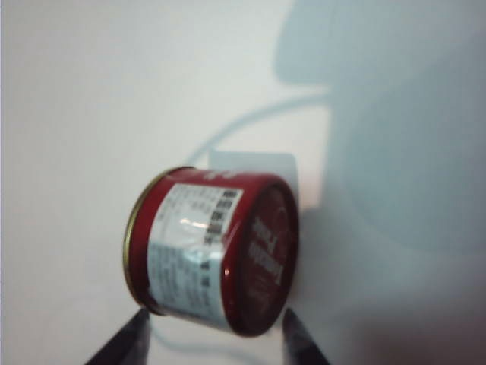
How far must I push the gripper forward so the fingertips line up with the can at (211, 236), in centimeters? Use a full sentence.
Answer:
Projected onto the approach axis, the distance from the fingertips to the can at (211, 236) comes to 0.8 cm.
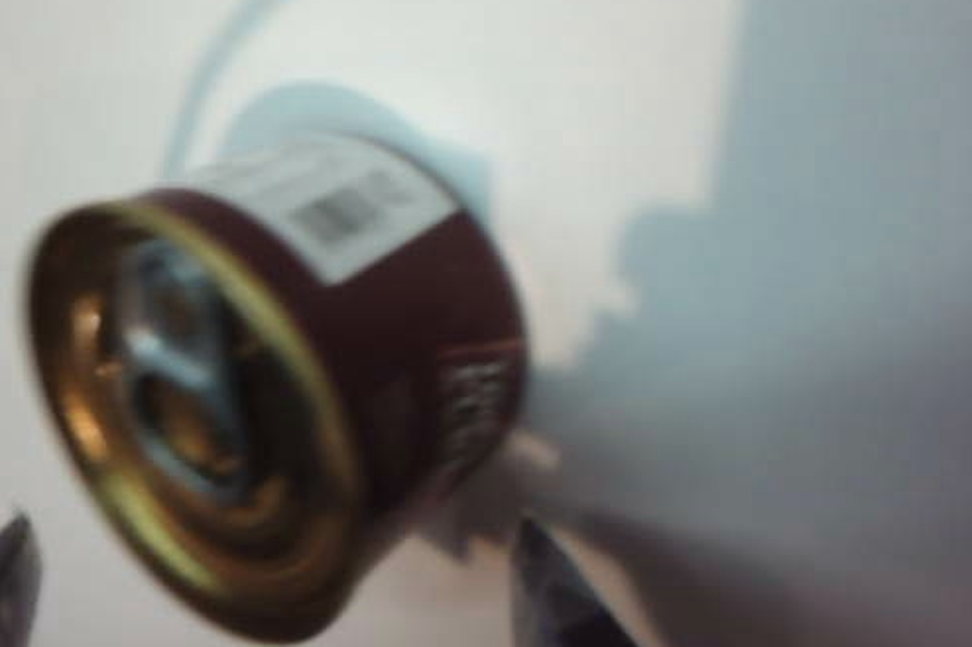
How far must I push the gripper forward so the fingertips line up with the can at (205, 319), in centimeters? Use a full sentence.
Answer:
Projected onto the approach axis, the distance from the fingertips to the can at (205, 319) comes to 1.4 cm.
